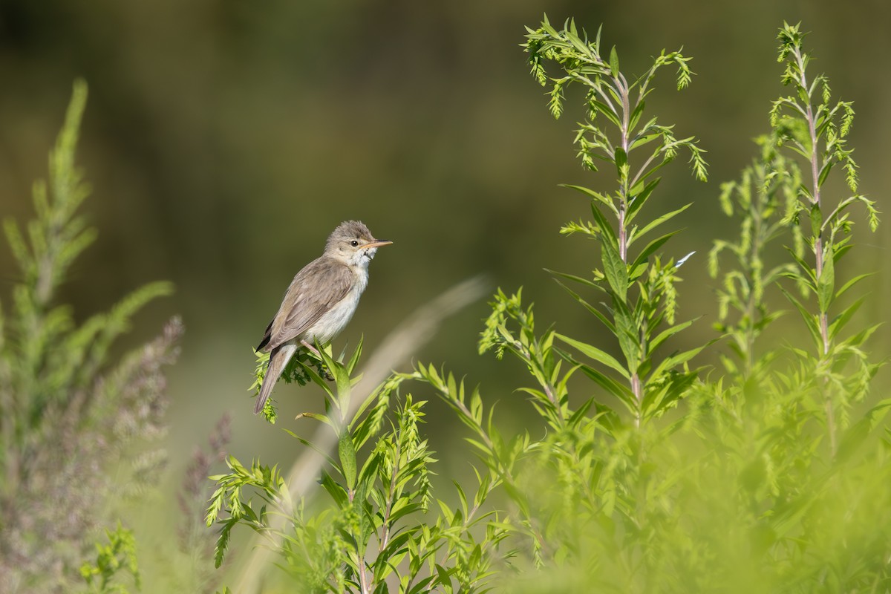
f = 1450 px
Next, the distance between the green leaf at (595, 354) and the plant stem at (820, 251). About 15.6 centimeters.
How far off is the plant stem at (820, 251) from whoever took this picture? About 89.6 centimeters.
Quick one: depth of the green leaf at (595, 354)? About 87.3 centimeters.
